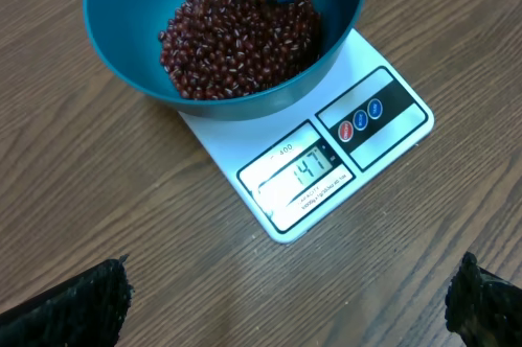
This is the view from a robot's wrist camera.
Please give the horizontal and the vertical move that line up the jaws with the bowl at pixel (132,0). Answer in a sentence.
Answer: Go 11.2cm to the left and 6.9cm up.
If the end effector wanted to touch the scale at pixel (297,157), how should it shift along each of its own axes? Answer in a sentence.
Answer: The hand-frame displacement from the fingertips to the scale at pixel (297,157) is 0.2cm to the right, 3.5cm down and 15.3cm forward.
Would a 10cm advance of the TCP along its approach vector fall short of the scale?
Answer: Yep
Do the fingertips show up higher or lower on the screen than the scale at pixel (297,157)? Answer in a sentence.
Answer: In the picture, the fingertips appear lower than the scale at pixel (297,157).
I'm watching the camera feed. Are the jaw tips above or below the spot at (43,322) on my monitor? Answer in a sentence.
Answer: The jaw tips appear above the spot at (43,322) in the photo.
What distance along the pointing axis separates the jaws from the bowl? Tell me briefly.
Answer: Close to 18.6cm.
